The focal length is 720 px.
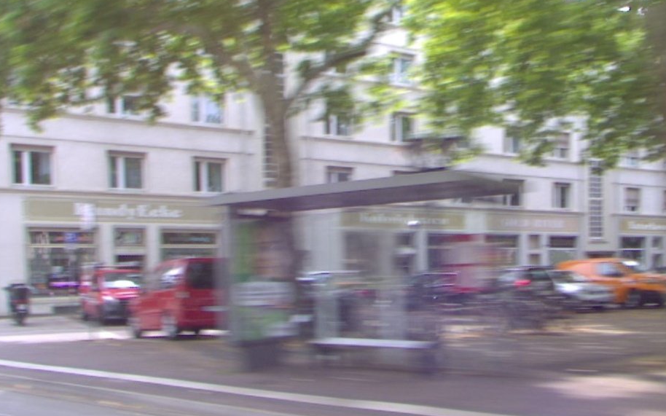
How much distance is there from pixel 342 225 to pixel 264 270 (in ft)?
82.7

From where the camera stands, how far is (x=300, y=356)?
1208 cm

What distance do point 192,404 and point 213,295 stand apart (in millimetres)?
7521

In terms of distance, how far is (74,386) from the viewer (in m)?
10.0

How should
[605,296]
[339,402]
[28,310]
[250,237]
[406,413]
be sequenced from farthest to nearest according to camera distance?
[28,310] > [605,296] > [250,237] > [339,402] > [406,413]

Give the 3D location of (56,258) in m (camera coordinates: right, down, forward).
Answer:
(-12.78, 2.39, 35.10)

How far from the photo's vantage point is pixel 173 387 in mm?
9400

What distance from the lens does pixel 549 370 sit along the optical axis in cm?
968

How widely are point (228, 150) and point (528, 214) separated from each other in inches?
720

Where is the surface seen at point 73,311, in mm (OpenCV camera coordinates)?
(-10543, 4145, 30451)

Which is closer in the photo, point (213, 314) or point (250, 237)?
point (250, 237)

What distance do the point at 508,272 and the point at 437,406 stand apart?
226 centimetres

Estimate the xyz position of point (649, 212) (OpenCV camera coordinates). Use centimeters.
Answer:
(2145, 19, 4662)

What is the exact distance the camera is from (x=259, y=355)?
1073 centimetres

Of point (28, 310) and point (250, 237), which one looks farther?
point (28, 310)

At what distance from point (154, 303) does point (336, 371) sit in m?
8.02

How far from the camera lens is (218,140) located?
3369cm

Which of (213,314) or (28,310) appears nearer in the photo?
(213,314)

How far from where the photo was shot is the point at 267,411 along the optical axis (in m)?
7.77

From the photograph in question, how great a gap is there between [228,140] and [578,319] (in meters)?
19.3

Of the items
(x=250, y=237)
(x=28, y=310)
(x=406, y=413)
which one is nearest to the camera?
(x=406, y=413)

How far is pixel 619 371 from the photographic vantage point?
9.04 metres

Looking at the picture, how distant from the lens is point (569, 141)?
43882mm
